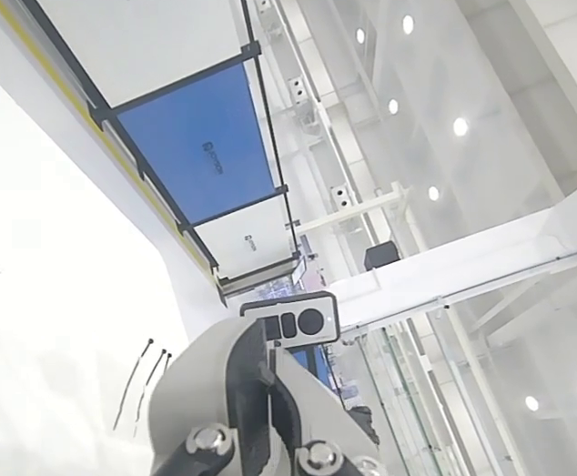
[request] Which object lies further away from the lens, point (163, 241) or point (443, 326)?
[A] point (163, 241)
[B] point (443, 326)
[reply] B
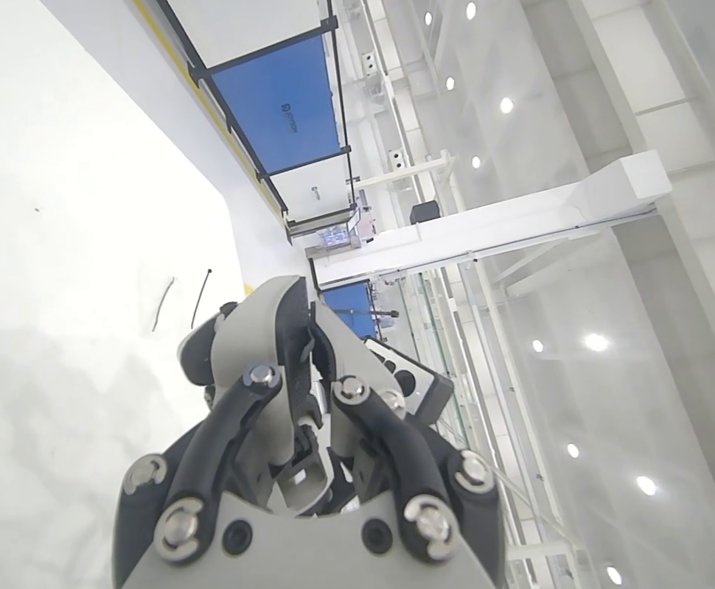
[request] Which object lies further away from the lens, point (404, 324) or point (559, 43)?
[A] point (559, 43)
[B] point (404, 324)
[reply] B
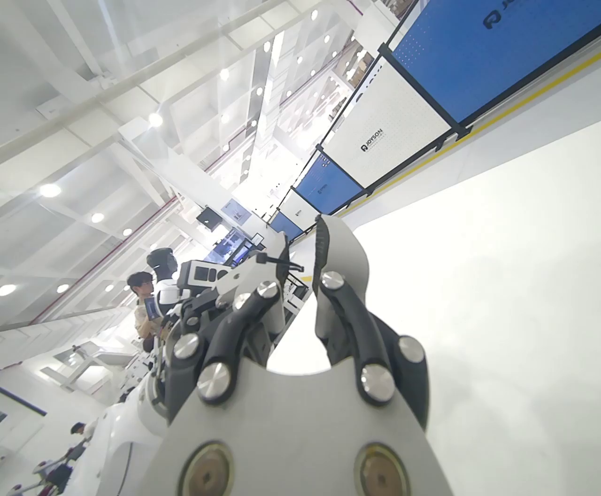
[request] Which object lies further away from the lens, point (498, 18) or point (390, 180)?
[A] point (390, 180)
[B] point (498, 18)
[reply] A
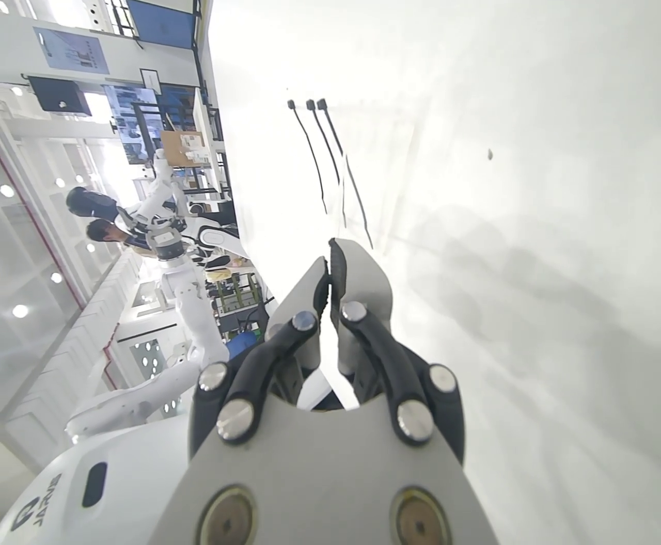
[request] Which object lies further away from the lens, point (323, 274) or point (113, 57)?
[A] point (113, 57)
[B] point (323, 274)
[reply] A
